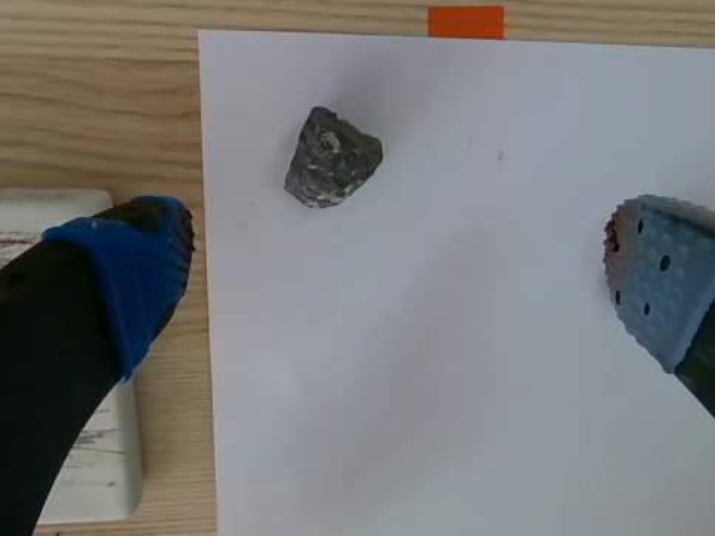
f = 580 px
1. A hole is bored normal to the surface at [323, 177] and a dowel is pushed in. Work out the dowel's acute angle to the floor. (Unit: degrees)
About 65°.
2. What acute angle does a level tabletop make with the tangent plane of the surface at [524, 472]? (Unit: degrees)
About 0°.
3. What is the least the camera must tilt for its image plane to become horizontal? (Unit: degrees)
About 24°.
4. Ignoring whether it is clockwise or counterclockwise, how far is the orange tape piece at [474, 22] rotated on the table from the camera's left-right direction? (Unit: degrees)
About 0°.
